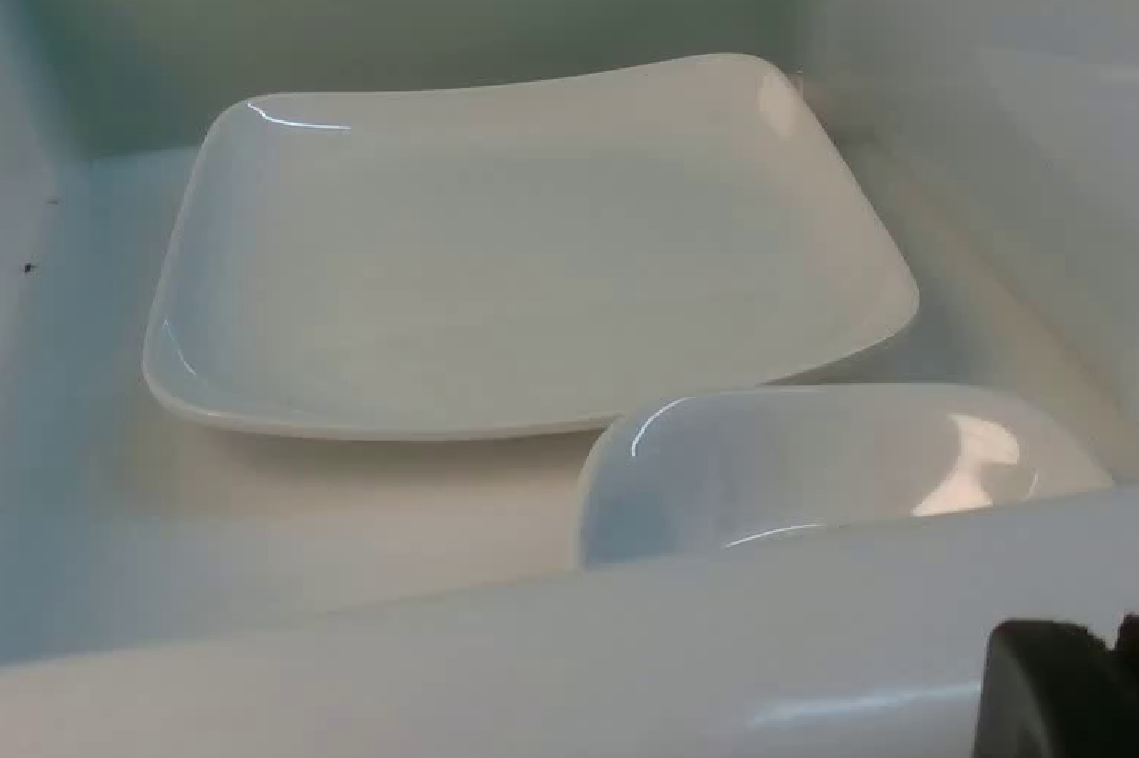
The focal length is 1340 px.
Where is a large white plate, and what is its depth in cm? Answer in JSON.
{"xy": [495, 259], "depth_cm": 47.1}
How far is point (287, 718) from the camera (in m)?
0.139
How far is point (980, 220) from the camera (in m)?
0.475
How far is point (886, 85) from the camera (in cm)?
54.6
